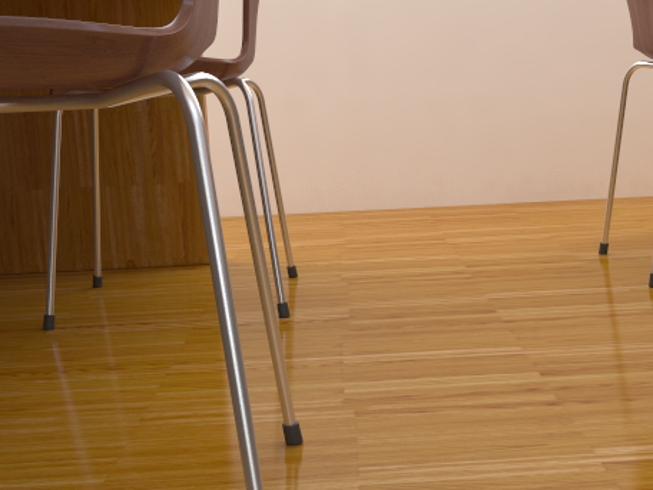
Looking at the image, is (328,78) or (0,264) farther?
(328,78)

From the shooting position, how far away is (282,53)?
11.5ft

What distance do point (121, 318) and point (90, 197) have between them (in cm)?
61

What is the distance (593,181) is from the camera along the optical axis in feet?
11.6

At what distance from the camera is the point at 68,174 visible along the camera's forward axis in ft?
8.48

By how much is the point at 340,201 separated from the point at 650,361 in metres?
2.06

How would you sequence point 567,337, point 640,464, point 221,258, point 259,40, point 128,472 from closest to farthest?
point 221,258 < point 640,464 < point 128,472 < point 567,337 < point 259,40

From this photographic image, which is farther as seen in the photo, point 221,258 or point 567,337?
point 567,337

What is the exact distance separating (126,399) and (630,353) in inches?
24.7

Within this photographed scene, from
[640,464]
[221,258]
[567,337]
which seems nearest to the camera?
[221,258]

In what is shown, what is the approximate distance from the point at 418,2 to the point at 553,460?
247 cm

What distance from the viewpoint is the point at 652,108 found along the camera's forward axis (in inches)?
138

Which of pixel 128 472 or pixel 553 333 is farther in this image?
pixel 553 333

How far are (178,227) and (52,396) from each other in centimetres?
108

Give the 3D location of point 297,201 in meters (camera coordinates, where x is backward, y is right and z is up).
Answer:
(-3.55, -0.08, 0.12)

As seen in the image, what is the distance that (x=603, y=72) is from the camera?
3.49 metres

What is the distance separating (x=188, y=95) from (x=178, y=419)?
1.95 ft

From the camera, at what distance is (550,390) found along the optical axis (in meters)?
1.42

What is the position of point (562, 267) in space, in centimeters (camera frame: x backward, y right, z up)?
(-232, 43, -4)

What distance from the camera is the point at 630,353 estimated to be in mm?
1584

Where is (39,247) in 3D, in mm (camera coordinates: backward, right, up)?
(-2603, -575, -7)

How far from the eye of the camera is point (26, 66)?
87 cm

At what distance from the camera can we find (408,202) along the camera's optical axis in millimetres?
3544
